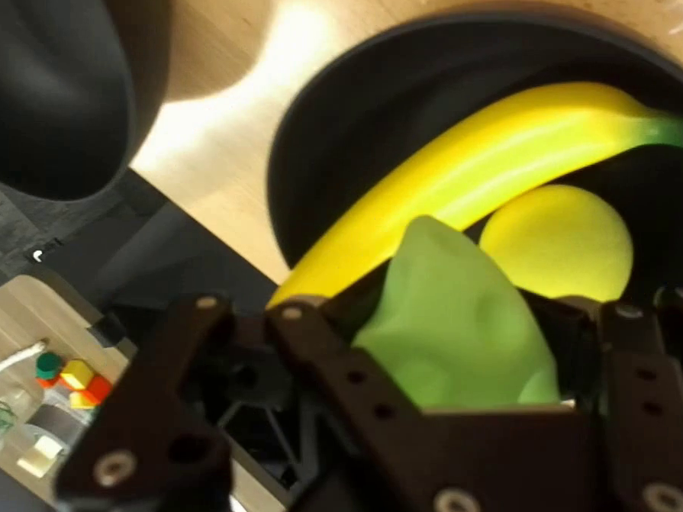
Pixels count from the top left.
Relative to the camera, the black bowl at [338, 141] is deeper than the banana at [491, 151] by 4.3 cm.
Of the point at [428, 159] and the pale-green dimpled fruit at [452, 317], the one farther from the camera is the point at [428, 159].
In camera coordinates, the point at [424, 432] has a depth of 8.0 cm.
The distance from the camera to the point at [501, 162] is 20.3 cm.
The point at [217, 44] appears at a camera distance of 28.0 cm.
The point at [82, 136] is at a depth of 30.8 cm.
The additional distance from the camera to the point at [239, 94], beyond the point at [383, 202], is 7.0 cm.
